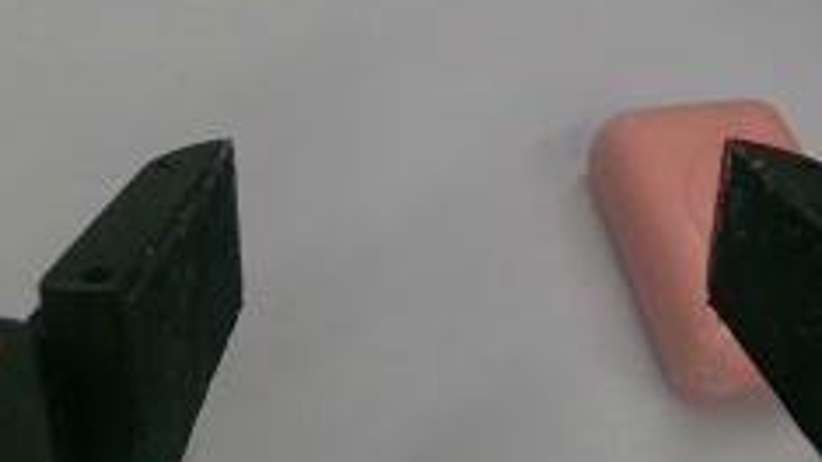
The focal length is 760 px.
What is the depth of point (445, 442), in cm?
17.7
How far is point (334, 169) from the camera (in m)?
0.221
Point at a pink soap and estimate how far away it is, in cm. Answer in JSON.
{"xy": [659, 145], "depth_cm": 19.8}
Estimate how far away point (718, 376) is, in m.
0.168
